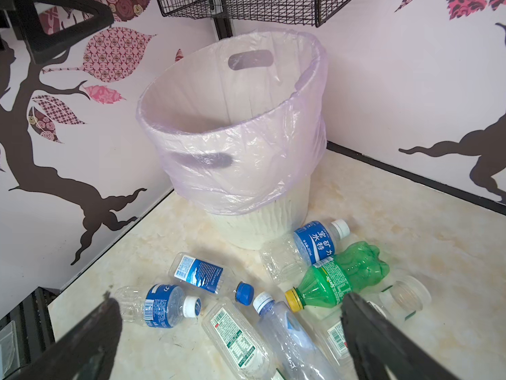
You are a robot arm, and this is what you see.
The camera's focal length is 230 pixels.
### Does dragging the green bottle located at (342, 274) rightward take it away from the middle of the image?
Yes

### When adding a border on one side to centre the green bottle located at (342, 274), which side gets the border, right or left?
Right

